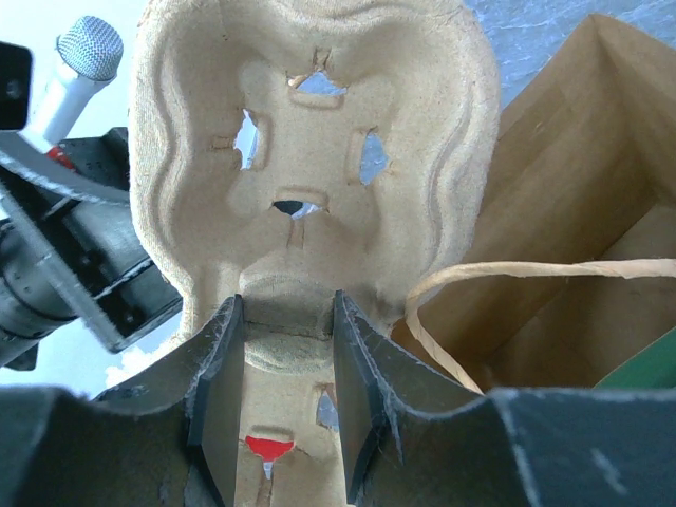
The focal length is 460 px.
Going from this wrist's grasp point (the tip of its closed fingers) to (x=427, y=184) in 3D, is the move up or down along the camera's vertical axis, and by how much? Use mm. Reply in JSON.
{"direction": "up", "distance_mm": 39}

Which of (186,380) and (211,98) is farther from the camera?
(211,98)

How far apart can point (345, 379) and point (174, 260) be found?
75 mm

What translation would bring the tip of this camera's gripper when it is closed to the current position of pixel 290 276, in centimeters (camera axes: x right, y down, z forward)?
(0.0, -1.0, -0.3)

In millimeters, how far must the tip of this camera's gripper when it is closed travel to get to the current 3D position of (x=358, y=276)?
27

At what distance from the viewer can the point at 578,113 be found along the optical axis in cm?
26.1

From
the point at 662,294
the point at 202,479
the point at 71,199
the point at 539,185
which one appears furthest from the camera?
the point at 662,294

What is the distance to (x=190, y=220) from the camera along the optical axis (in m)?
0.145

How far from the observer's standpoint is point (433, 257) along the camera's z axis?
5.90 inches

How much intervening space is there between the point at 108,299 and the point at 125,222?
1.30 inches

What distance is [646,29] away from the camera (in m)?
0.451

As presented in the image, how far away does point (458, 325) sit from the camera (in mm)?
387

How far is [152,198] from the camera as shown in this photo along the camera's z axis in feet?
0.431

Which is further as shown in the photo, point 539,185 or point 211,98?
point 539,185

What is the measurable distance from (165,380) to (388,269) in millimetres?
95

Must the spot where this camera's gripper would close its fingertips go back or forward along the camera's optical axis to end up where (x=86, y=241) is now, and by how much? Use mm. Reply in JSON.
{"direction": "forward", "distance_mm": 36}

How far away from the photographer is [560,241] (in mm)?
354

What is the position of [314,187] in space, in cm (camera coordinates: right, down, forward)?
(-0.9, -2.5, 17.4)

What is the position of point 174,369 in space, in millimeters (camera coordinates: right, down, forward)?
(-31, 22, 85)

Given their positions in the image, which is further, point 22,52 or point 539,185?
point 539,185

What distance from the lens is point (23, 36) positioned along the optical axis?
0.578 meters

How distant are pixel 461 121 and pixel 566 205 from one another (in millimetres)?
224

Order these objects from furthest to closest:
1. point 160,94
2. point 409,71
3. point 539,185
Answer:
point 539,185 → point 409,71 → point 160,94

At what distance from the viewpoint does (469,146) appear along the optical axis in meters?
0.138

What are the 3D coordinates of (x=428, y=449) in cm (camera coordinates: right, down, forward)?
(0.9, 2.1, 4.9)

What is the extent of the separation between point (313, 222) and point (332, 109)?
0.041m

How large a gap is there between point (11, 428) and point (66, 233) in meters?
0.178
